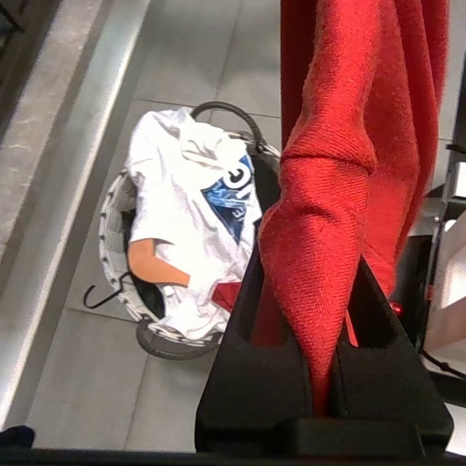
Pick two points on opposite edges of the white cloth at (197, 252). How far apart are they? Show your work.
True span ≈ 40.4 cm
Endpoints: (187, 108), (203, 337)
Span in the image = √((203 - 187)² + (337 - 108)²) = 230 px
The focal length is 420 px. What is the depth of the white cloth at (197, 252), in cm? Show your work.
Distance from the camera = focal length × true span / span in the image = 420 × 40.4 / 230 = 73.8 cm
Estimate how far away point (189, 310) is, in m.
0.746
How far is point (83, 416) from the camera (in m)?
0.959
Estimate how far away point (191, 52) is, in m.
1.205
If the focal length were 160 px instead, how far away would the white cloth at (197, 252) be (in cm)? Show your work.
Distance from the camera = focal length × true span / span in the image = 160 × 40.4 / 230 = 28.1 cm
